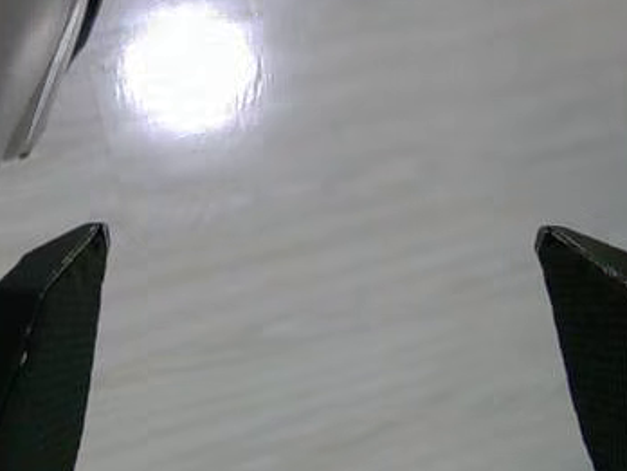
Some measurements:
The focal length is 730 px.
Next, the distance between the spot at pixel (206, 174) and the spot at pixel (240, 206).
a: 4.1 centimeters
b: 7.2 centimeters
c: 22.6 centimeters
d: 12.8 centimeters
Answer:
a
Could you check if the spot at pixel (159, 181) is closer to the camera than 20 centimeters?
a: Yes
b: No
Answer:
b
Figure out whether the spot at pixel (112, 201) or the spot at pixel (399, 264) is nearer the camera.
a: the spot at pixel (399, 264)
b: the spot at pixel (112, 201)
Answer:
b
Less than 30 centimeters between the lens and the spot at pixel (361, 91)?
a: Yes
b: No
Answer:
b
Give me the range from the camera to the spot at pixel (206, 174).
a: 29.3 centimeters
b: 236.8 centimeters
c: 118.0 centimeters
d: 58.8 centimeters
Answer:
d
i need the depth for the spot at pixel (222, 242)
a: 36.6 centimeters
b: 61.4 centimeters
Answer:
b
